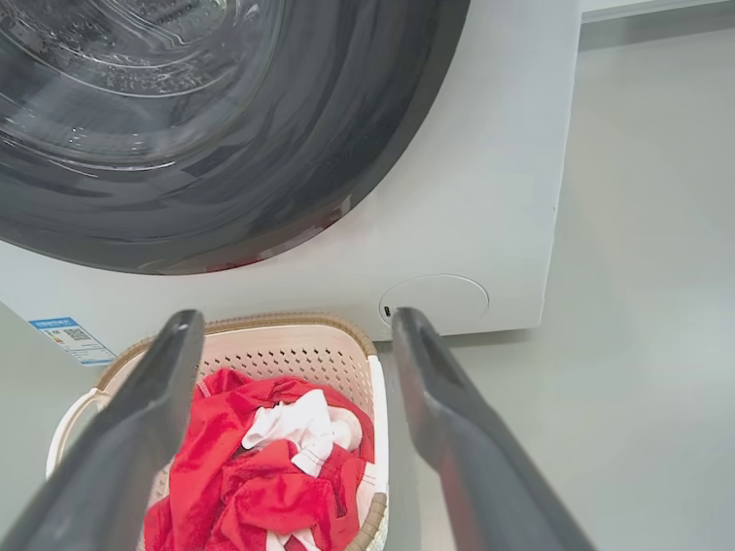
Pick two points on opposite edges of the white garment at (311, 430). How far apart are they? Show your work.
Actual size ≈ 10.6 cm
Edges: (259, 409), (355, 449)
Size in pixels = √((355 − 259)² + (449 − 409)²) = 104 px
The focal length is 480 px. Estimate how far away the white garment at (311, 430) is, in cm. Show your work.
Distance = focal length × actual size / size in pixels = 480 × 10.6 / 104 = 48.9 cm
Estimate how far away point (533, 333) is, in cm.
56.0
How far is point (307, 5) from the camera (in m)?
0.29
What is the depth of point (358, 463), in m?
0.41
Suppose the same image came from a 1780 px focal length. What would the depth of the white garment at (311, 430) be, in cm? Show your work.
Distance = focal length × actual size / size in pixels = 1780 × 10.6 / 104 = 181.4 cm
